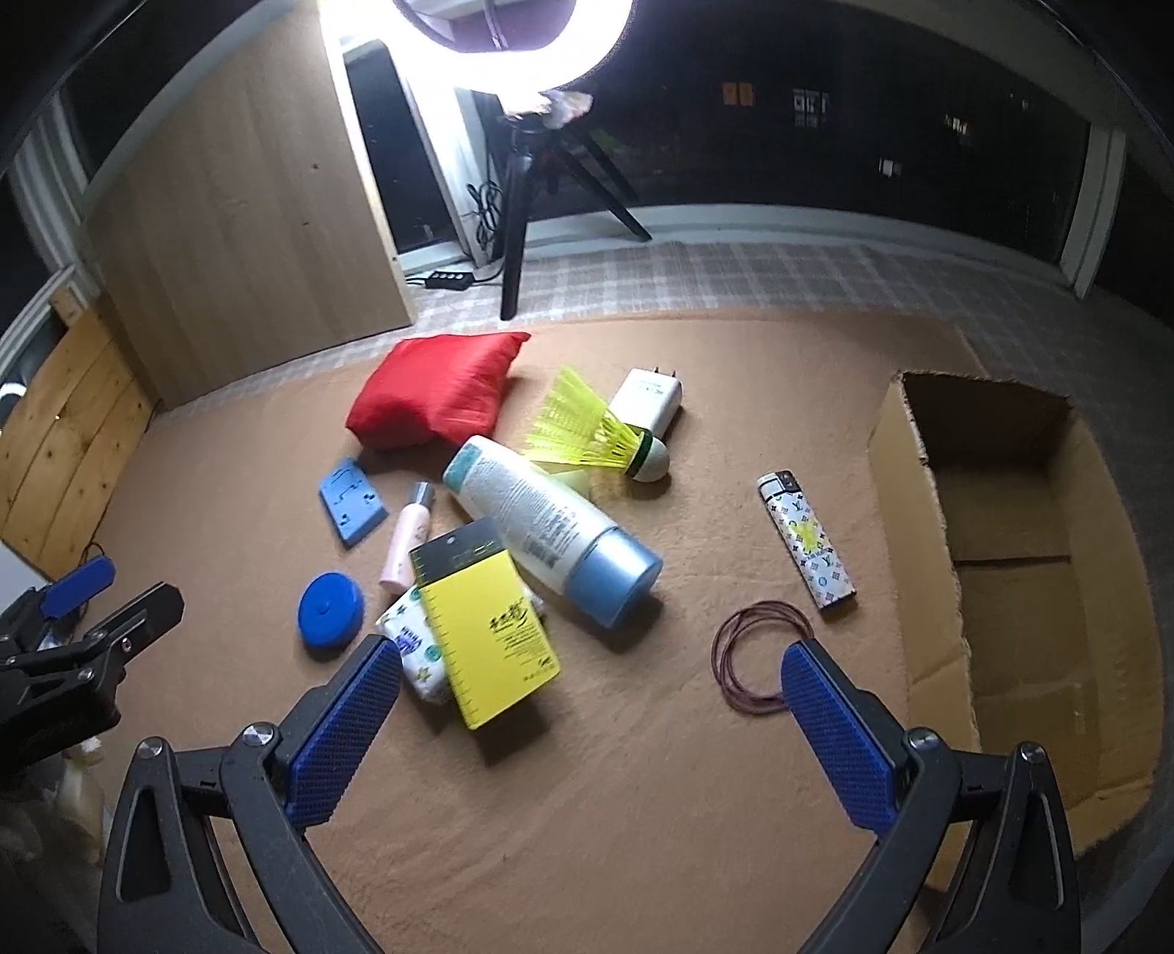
If a push sent the blue cap @ (x=617, y=571) sliding away from the red pouch, which direction would it head from the camera's viewpoint, right or left? Answer: right
Viewing this image upside down (turned, not mirrored), which side of the white adapter is the red pouch on, right or left? Answer: right
